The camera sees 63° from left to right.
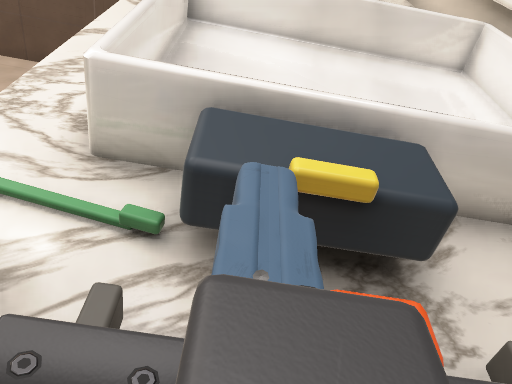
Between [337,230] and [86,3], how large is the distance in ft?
7.993

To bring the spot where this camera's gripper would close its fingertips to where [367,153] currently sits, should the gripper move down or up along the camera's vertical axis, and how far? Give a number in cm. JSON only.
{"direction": "up", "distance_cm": 2.7}

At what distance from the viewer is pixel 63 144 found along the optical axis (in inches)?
14.42

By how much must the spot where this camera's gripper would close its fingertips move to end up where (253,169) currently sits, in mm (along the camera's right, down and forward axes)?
(-3, -9, -14)

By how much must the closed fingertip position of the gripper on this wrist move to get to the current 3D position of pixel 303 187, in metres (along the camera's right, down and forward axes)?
(0.024, -0.004, 0.072)

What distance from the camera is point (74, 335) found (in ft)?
0.224

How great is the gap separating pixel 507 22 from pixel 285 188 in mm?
827

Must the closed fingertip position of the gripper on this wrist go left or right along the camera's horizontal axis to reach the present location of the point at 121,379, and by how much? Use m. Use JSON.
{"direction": "left", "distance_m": 0.023}

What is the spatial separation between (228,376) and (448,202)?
0.790 ft

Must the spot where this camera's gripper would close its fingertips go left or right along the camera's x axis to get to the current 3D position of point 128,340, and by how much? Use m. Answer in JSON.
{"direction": "left", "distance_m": 0.023}

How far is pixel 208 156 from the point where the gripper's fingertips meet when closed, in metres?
0.094

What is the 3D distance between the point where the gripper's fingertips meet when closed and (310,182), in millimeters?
75

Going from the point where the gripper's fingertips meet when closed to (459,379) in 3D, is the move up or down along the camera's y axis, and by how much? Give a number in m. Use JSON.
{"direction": "down", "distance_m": 0.032}

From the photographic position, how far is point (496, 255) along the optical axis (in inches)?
13.76

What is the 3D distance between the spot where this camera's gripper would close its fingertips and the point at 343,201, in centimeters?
10.4

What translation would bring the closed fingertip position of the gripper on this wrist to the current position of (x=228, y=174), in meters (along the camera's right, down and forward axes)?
(-0.018, -0.012, 0.083)

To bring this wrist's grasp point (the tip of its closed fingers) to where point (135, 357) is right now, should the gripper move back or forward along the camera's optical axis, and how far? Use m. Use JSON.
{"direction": "back", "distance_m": 0.091}

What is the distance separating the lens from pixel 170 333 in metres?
0.239

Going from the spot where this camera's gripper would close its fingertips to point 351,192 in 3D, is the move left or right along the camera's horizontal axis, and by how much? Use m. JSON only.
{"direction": "right", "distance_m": 0.050}

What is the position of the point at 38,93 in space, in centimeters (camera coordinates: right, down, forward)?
(-22.3, -10.1, 42.9)
